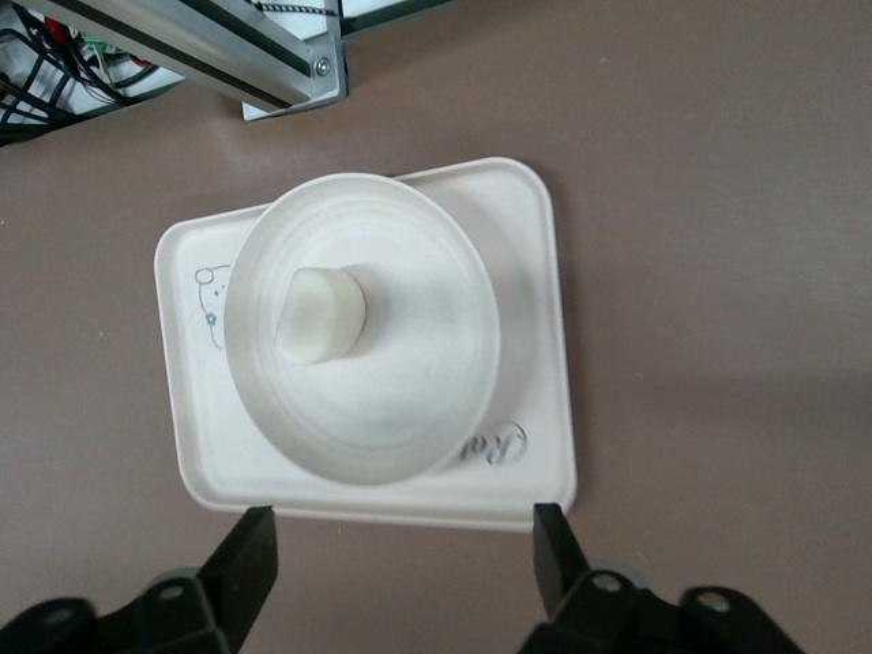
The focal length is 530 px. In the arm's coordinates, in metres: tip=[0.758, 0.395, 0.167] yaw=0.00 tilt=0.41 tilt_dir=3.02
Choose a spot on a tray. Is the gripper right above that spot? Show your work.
Tray: at (538, 273)
Where the gripper would land: (528, 410)
Error right in the image ≈ 0.007 m
Error up in the image ≈ 0.082 m
Image right, in the arm's axes = (cos(yaw), sin(yaw)) = (cos(0.00), sin(0.00)) = (1.000, 0.000)
Image up, in the arm's axes = (-sin(yaw), cos(yaw)) = (0.000, 1.000)
Move = error right × image right + error up × image up = 0.007 × (1.000, 0.000) + 0.082 × (0.000, 1.000) = (0.007, 0.082) m
Target = tip + move = (0.758, 0.395) + (0.007, 0.082) = (0.765, 0.477) m
Length of the move = √(0.007² + 0.082²) = 0.082 m
Lined up (within 0.02 m)? 0.082 ≥ 0.02, so no
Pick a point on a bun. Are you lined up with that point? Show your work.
Bun: at (323, 315)
Where the gripper would land: (528, 410)
Error right in the image ≈ -0.113 m
Error up in the image ≈ 0.058 m
Image right, in the arm's axes = (cos(yaw), sin(yaw)) = (cos(0.00), sin(0.00)) = (1.000, 0.000)
Image up, in the arm's axes = (-sin(yaw), cos(yaw)) = (0.000, 1.000)
Move = error right × image right + error up × image up = -0.113 × (1.000, 0.000) + 0.058 × (0.000, 1.000) = (-0.113, 0.058) m
Target = tip + move = (0.758, 0.395) + (-0.113, 0.058) = (0.645, 0.453) m
Length of the move = √((-0.113)² + 0.058²) = 0.127 m
Lined up (within 0.02 m)? 0.127 ≥ 0.02, so no
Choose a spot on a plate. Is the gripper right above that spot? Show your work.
Plate: at (436, 395)
Where the gripper would land: (528, 410)
Error right in the image ≈ -0.059 m
Error up in the image ≈ 0.005 m
Image right, in the arm's axes = (cos(yaw), sin(yaw)) = (cos(0.00), sin(0.00)) = (1.000, 0.000)
Image up, in the arm's axes = (-sin(yaw), cos(yaw)) = (0.000, 1.000)
Move = error right × image right + error up × image up = -0.059 × (1.000, 0.000) + 0.005 × (0.000, 1.000) = (-0.059, 0.005) m
Target = tip + move = (0.758, 0.395) + (-0.059, 0.005) = (0.699, 0.400) m
Length of the move = √((-0.059)² + 0.005²) = 0.059 m
Lined up (within 0.02 m)? 0.059 ≥ 0.02, so no
